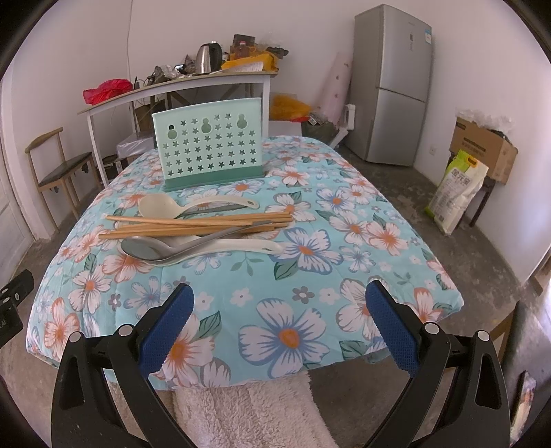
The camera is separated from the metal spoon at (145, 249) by 20.2 centimeters.
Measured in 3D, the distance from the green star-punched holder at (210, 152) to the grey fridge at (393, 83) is 180.3 centimeters.
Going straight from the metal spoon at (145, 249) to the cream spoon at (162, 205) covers 8.7 centimeters.
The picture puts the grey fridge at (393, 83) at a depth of 129.5 centimeters.
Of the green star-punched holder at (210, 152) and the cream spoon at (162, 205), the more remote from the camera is the green star-punched holder.
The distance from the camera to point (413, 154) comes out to 176.1 centimeters.
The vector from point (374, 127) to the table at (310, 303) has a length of 184.8 centimeters.
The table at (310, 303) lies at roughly 16.9 centimeters from the camera.
